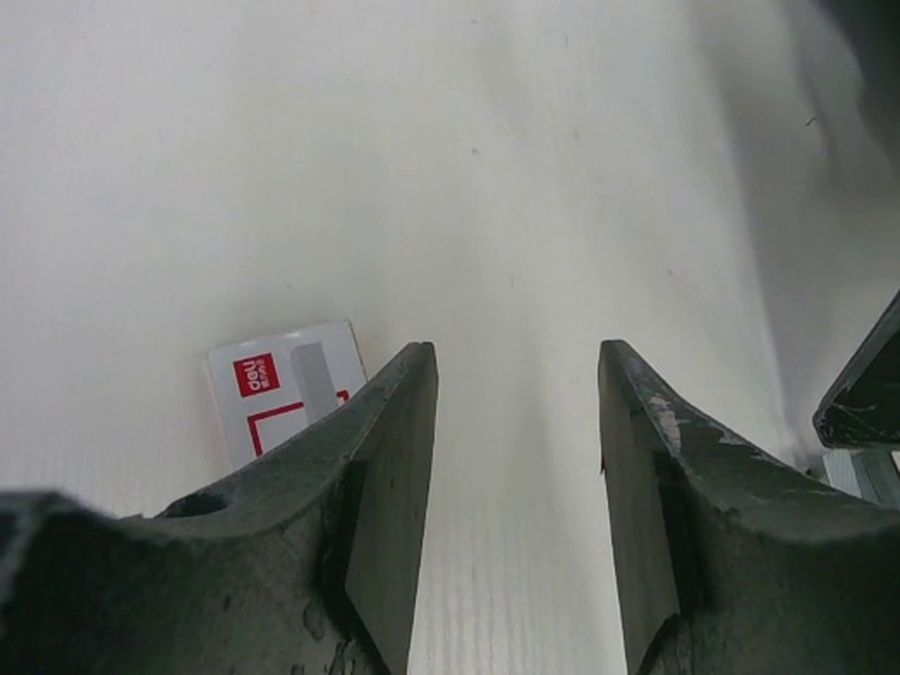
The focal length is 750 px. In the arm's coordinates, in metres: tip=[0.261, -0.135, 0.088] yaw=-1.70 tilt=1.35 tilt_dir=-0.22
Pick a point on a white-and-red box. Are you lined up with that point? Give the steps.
White-and-red box: at (285, 375)
Spot straight below the gripper: (421, 441)
Offset right in the picture: about -0.041 m
Offset up in the picture: about 0.012 m
Picture right, in the arm's axes = (cos(yaw), sin(yaw)) = (cos(-1.70), sin(-1.70)) = (-0.129, -0.992)
Picture up, in the arm's axes = (-sin(yaw), cos(yaw)) = (0.992, -0.129)
Move = offset right * picture right + offset up * picture up = -0.041 * (-0.129, -0.992) + 0.012 * (0.992, -0.129) = (0.017, 0.039) m
Goal = tip + move = (0.261, -0.135) + (0.017, 0.039) = (0.278, -0.096) m
Length of the move = sqrt(0.017^2 + 0.039^2) = 0.043 m
Lined up (within 0.02 m)? 0.043 >= 0.02, so no
